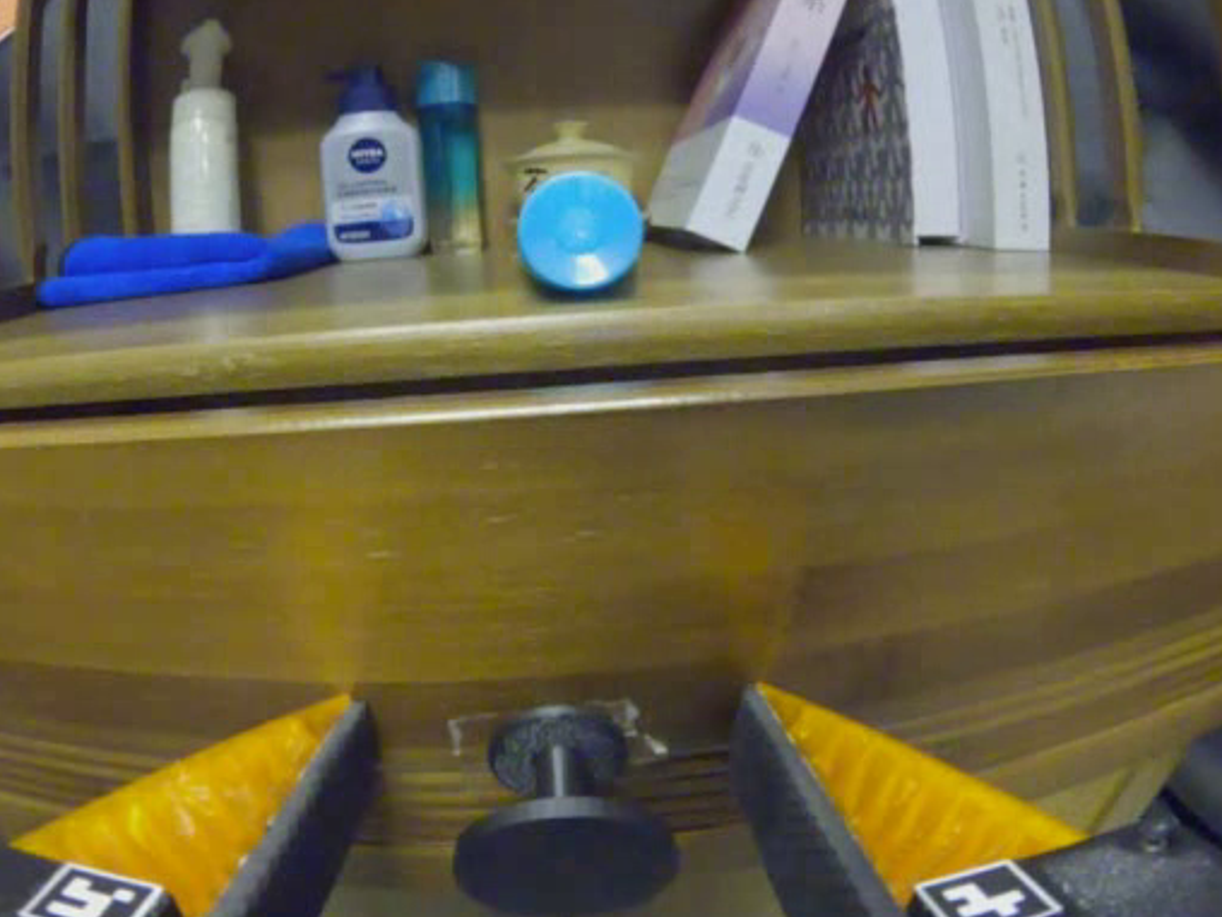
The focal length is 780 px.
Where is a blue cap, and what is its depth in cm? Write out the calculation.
Position in the image: (585, 220)
Opposite edges: (518, 232), (643, 232)
Size in pixels = 643 - 518 = 125 px
Real size ≈ 3.1 cm
Distance from the camera = focal length * real size / size in pixels = 780 * 3.1 / 125 = 19.3 cm
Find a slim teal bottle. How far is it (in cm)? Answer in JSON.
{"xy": [446, 83], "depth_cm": 44.6}
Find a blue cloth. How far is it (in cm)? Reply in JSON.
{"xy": [114, 268], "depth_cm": 35.3}
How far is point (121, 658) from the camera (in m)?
0.136
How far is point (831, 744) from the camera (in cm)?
11.6
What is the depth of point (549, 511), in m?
0.131
